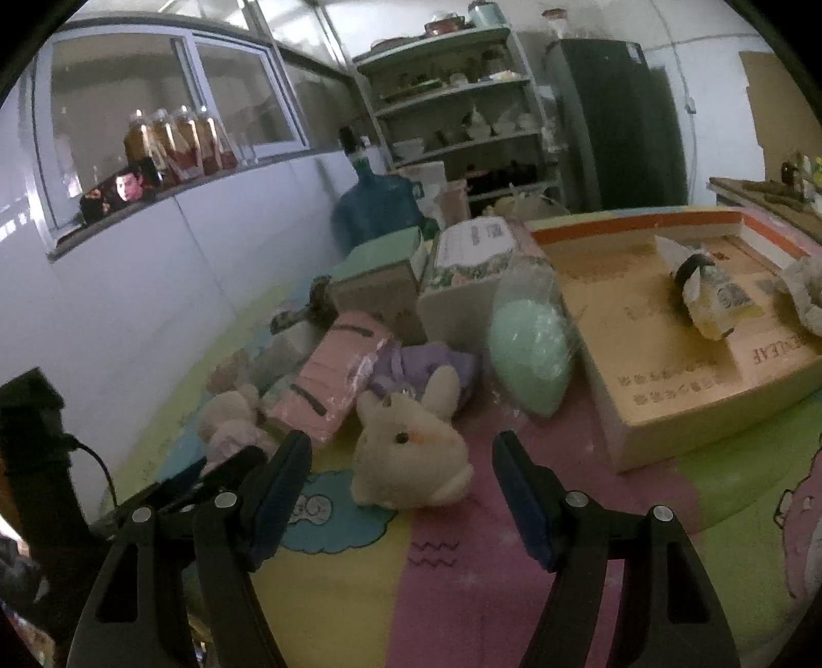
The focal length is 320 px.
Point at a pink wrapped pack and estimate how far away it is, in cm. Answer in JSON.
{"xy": [334, 381], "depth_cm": 17.6}
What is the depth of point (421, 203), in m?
1.218
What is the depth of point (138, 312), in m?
0.327
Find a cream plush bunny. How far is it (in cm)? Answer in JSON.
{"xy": [411, 458], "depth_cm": 12.2}
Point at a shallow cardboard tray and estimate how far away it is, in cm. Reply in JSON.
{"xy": [668, 411], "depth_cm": 8.4}
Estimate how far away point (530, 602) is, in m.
0.081
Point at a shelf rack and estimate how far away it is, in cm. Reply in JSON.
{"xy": [458, 108], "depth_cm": 158.3}
